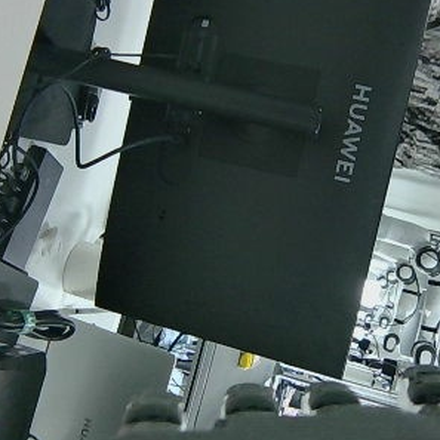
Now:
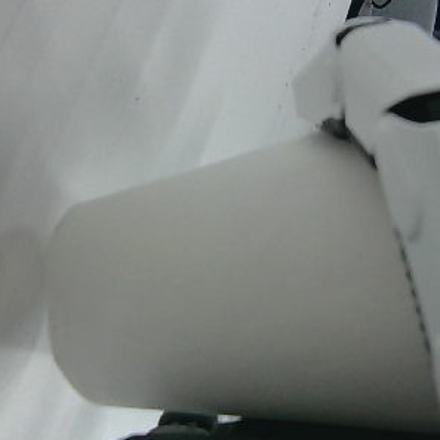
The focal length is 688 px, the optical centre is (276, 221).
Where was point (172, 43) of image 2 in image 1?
out of view
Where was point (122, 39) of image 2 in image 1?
out of view
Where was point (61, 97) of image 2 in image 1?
out of view
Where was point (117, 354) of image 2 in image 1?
out of view
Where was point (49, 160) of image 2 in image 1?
out of view
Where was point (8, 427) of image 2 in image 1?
out of view
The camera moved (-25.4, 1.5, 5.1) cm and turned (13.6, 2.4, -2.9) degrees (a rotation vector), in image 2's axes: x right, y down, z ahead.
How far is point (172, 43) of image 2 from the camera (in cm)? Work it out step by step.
In image 1: out of view, so can't triangulate
Estimated depth ≈ 24.3 cm
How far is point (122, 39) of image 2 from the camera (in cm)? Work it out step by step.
In image 1: out of view, so can't triangulate
Estimated depth ≈ 20.4 cm
